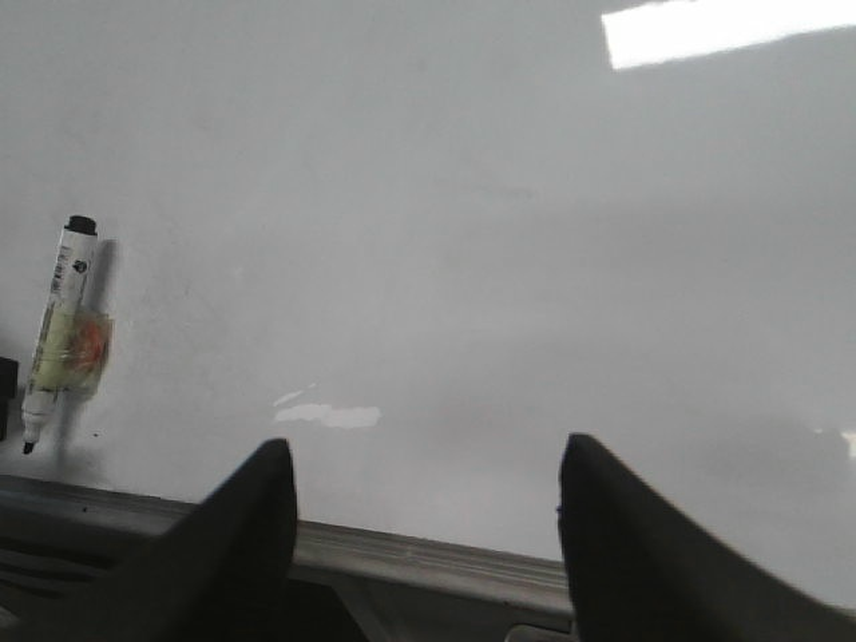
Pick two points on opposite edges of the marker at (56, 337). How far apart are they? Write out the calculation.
Real size ~ 14.2 cm
Edges: (31, 451), (83, 217)
Size in the image = sqrt((83 - 31)**2 + (451 - 217)**2) = 240 px
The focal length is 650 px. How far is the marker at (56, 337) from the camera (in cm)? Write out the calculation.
Depth = focal length * real size / size in the image = 650 * 14.2 / 240 = 38.5 cm
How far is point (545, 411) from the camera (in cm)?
26.8
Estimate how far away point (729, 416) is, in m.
0.239
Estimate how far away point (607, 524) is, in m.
0.090
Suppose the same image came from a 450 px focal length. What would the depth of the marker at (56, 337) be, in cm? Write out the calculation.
Depth = focal length * real size / size in the image = 450 * 14.2 / 240 = 26.6 cm
